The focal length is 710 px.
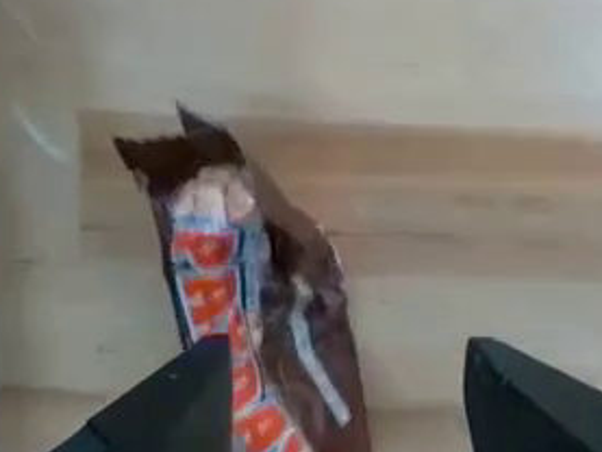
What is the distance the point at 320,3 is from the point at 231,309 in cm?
6.3

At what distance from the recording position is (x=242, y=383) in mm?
133

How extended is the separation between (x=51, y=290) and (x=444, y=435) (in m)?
0.099

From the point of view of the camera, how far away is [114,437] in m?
0.070

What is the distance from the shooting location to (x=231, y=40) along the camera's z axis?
0.484 feet

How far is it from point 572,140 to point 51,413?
140 millimetres

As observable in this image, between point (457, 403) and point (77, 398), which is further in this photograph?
point (77, 398)

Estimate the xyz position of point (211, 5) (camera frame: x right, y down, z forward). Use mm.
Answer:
(-19, -46, 147)

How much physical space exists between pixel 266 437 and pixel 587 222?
7.5 centimetres

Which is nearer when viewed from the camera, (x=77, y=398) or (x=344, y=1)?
(x=344, y=1)

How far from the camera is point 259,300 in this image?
5.21 inches

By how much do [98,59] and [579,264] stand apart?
0.110 m

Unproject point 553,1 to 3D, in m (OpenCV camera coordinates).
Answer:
(0.047, -0.042, 0.132)

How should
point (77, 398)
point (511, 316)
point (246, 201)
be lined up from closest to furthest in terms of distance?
point (246, 201), point (511, 316), point (77, 398)

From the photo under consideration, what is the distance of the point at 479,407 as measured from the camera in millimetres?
97

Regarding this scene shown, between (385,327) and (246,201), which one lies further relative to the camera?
(385,327)

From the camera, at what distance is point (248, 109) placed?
15.0 centimetres

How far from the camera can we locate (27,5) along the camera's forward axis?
15.7 cm

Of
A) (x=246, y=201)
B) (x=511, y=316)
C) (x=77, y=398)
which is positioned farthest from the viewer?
(x=77, y=398)

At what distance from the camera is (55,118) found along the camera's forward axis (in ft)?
0.528

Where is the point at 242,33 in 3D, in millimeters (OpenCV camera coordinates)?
(-12, -40, 147)

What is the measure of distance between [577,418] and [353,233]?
0.257 feet

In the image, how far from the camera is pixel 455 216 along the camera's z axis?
0.145m
